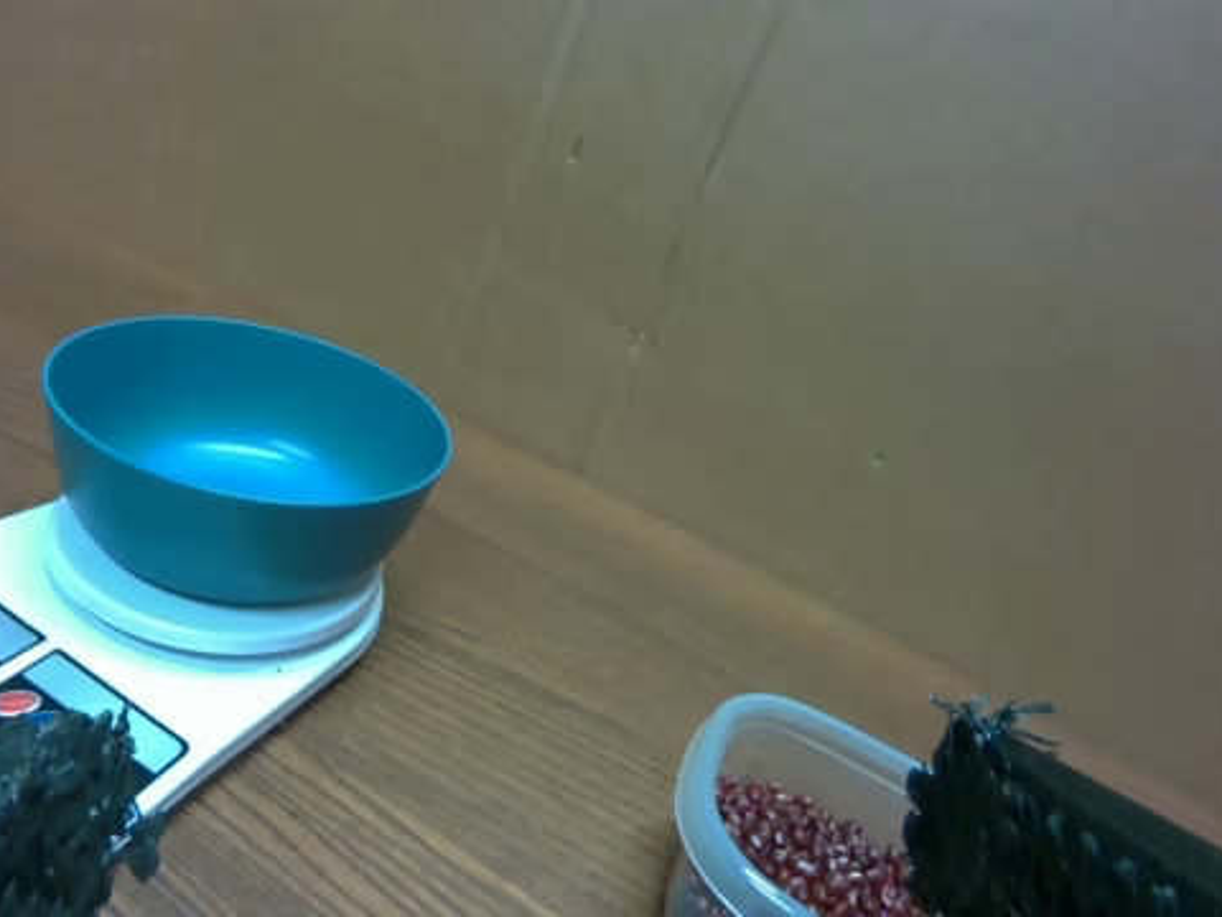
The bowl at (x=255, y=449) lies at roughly 42.1 cm from the camera.
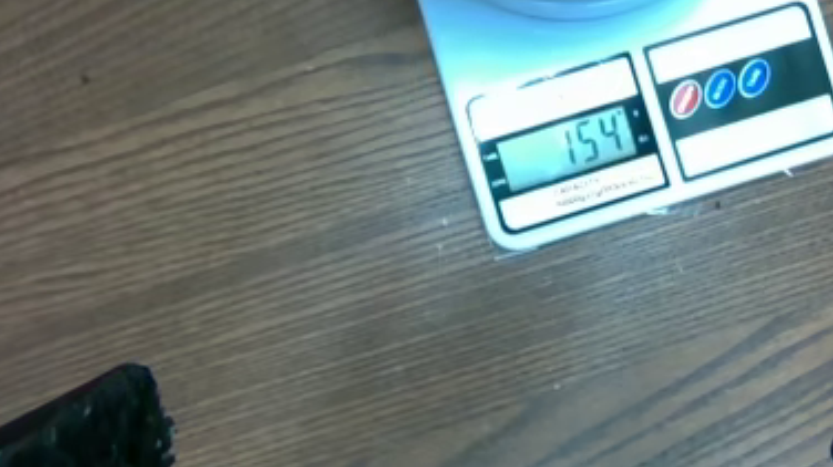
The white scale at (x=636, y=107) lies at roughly 28.3 cm from the camera.
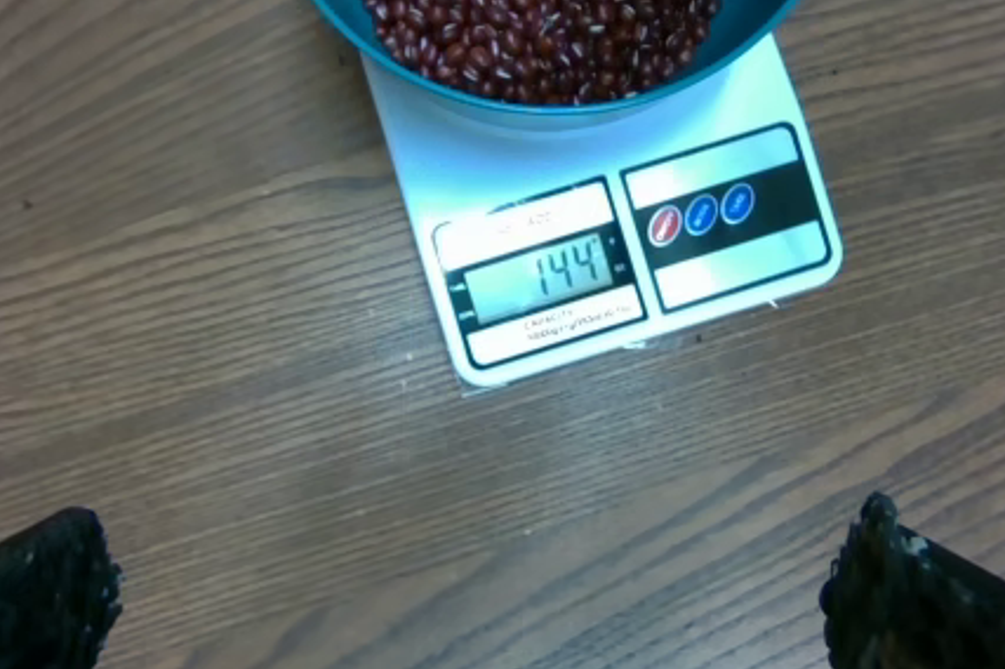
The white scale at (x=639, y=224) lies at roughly 28.4 cm from the camera.
